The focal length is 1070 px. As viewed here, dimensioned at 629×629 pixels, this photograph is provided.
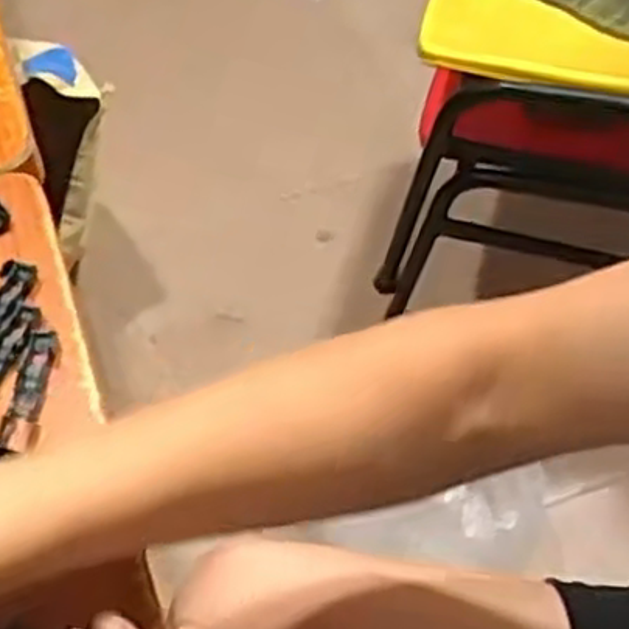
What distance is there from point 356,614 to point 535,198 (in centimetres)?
59.3

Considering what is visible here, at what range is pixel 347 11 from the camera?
5.413 feet

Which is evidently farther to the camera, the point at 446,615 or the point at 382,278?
the point at 382,278

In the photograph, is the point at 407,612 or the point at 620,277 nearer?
the point at 620,277

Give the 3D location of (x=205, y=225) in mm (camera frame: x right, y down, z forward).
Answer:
(-139, -114, 1371)

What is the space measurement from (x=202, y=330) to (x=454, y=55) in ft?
1.570

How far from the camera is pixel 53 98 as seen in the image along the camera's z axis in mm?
1021

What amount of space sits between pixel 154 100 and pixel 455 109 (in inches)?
27.99

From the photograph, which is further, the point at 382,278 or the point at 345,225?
the point at 345,225

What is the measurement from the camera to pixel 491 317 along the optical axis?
38.7 centimetres

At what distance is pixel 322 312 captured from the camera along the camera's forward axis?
1300 mm

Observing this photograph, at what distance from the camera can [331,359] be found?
0.394 meters

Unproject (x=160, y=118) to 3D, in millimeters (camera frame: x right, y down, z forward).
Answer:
(-217, -276, 1499)

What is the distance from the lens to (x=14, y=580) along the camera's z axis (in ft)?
1.186

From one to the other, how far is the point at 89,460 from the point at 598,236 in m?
0.743

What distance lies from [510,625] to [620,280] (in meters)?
0.188

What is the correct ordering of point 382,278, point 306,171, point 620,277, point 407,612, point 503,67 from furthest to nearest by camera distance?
point 306,171
point 382,278
point 503,67
point 407,612
point 620,277

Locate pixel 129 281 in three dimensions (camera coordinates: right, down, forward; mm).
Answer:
(-214, -39, 1252)

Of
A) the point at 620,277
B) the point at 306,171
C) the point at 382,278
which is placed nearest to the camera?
the point at 620,277

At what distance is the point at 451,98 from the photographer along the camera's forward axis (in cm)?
92.3

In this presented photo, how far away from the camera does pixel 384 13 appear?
1626 mm

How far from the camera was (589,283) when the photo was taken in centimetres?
37.5

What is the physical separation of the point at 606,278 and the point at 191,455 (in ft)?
0.518
